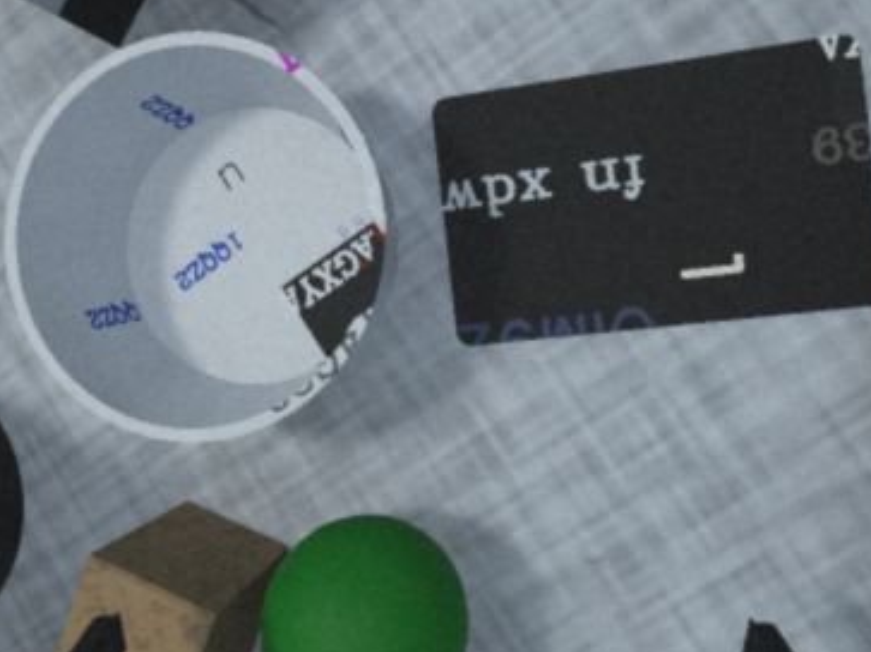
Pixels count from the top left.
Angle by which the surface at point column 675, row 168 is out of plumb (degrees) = 90
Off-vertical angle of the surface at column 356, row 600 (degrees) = 54
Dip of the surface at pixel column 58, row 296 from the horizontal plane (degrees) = 82
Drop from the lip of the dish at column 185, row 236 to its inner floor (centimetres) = 2.9
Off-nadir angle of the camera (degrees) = 11
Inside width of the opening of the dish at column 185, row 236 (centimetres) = 7.1
